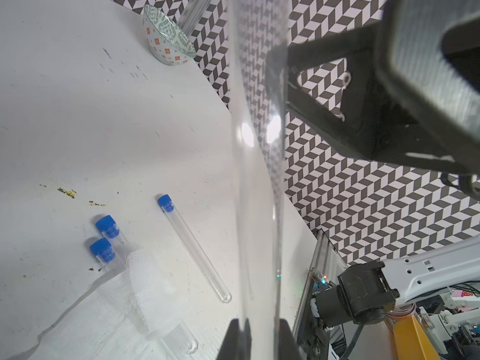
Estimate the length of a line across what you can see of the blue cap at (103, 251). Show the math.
Real span ≈ 2.3 cm
Edges: (96, 241), (110, 260)
Apparent span = √((110 - 96)² + (260 - 241)²) = 24 px
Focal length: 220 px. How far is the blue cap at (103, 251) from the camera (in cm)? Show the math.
Distance from the camera = focal length · real span / apparent span = 220 · 2.3 / 24 = 21.1 cm
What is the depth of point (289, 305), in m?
0.403
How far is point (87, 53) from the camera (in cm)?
34.3
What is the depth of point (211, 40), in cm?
66.9
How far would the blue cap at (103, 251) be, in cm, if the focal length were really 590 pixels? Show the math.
Distance from the camera = focal length · real span / apparent span = 590 · 2.3 / 24 = 56.5 cm
